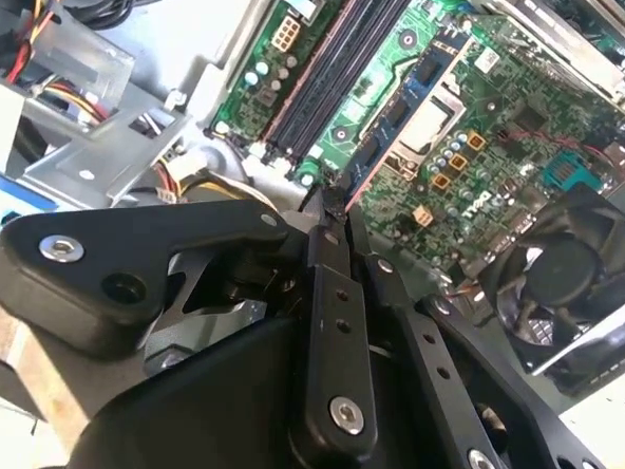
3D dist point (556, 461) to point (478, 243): 0.29 m.
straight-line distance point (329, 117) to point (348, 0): 0.07 m.
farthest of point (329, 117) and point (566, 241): Point (329, 117).
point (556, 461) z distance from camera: 0.08 m.
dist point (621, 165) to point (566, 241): 0.08 m.
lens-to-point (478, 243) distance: 0.35 m.
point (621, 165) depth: 0.27 m.
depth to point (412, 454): 0.07 m.
